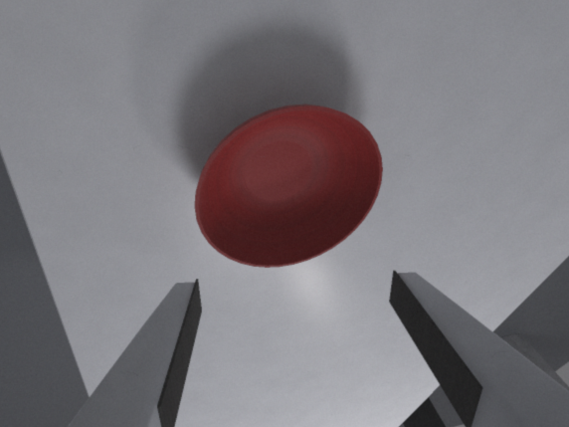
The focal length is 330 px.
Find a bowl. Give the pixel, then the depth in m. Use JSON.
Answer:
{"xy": [287, 185], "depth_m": 0.325}

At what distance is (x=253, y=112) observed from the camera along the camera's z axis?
0.893ft

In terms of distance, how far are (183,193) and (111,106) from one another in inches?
3.74

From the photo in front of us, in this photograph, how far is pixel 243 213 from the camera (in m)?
0.322

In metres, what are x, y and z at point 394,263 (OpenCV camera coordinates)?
(0.156, 0.071, 0.471)

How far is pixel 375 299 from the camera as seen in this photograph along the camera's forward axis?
519 millimetres

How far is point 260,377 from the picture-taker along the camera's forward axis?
0.582 metres

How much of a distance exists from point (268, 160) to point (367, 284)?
276mm

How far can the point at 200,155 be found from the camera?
0.928 feet

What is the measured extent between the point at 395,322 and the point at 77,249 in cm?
51.4

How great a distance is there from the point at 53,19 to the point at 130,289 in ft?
0.863

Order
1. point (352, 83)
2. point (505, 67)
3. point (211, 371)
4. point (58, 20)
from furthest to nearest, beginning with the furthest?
point (211, 371) → point (505, 67) → point (352, 83) → point (58, 20)

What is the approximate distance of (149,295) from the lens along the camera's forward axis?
37.3 cm

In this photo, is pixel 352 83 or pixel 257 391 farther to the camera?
pixel 257 391

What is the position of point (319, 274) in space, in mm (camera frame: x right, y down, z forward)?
(47, 81, 438)

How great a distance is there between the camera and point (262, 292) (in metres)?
0.428

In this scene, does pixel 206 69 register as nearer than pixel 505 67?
Yes

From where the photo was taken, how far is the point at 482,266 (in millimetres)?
546
